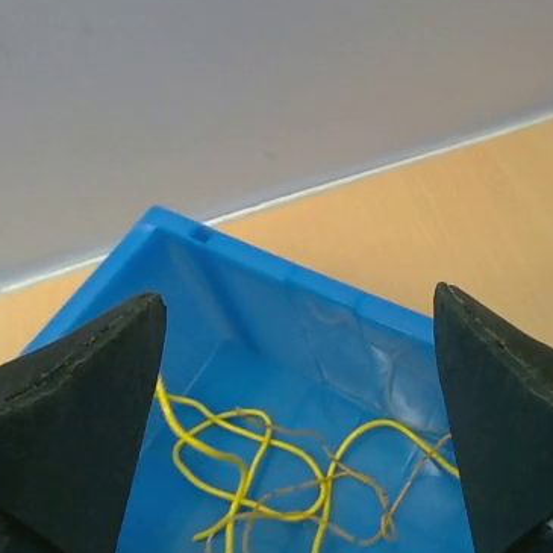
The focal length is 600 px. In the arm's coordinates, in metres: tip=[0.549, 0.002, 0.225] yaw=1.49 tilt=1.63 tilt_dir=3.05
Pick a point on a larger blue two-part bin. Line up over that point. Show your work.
Larger blue two-part bin: pixel (273, 335)
Going straight down, the gripper lands at: (391, 537)
Error right in the picture ~ -0.048 m
Error up in the picture ~ 0.086 m
Picture right, in the arm's axes = (cos(yaw), sin(yaw)) = (cos(1.49), sin(1.49)) = (0.081, 0.997)
Picture up, in the arm's axes = (-sin(yaw), cos(yaw)) = (-0.997, 0.081)
Move = error right * picture right + error up * picture up = -0.048 * (0.081, 0.997) + 0.086 * (-0.997, 0.081) = (-0.090, -0.041) m
Goal = tip + move = (0.549, 0.002) + (-0.090, -0.041) = (0.459, -0.039) m
Distance to move = sqrt((-0.090)**2 + (-0.041)**2) = 0.099 m
Lined up to begin with (within 0.02 m)? 0.099 >= 0.02, so no
